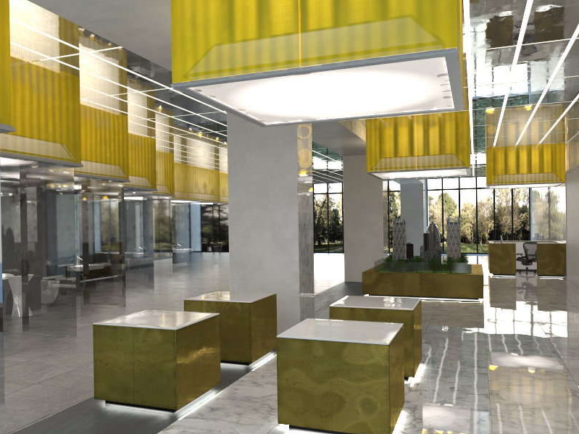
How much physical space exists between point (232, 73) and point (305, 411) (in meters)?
4.01

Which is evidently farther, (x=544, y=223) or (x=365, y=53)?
(x=544, y=223)

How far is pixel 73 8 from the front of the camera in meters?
7.79

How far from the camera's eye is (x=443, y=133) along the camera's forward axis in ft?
67.7

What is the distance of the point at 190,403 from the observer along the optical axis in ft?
27.8

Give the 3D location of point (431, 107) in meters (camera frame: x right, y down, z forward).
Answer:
(2.00, -1.57, 9.53)

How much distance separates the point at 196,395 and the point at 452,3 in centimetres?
570

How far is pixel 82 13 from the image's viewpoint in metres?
8.00

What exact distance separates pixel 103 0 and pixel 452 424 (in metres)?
6.83

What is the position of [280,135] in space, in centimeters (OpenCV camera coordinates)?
(-23, -179, 1381)

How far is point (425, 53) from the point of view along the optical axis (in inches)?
256

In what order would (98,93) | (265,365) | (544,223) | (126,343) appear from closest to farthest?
(126,343)
(265,365)
(98,93)
(544,223)

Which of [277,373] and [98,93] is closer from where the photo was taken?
[277,373]

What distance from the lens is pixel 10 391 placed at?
8.69 meters

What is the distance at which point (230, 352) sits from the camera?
10.8 meters

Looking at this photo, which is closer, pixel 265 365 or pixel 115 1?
pixel 115 1

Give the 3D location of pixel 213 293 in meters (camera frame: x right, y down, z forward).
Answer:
(-1.48, 1.49, 11.94)

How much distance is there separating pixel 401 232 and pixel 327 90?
16167mm

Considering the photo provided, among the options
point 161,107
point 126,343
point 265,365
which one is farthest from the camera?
point 161,107

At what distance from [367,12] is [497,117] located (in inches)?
653

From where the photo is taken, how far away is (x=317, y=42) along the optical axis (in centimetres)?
677

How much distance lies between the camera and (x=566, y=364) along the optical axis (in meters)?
11.7

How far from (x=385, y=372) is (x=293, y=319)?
665 centimetres
